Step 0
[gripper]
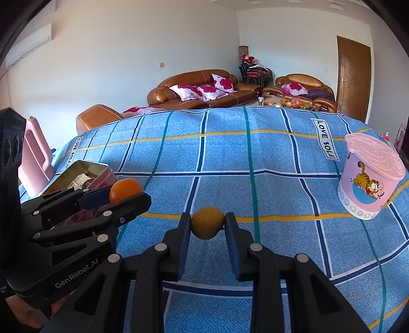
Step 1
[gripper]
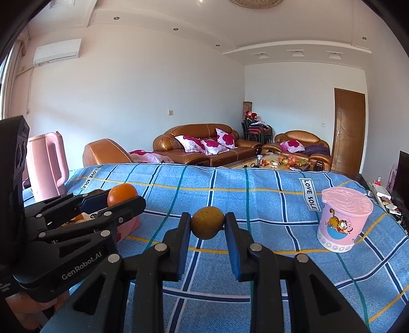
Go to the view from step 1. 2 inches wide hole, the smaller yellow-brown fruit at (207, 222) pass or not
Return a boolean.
True
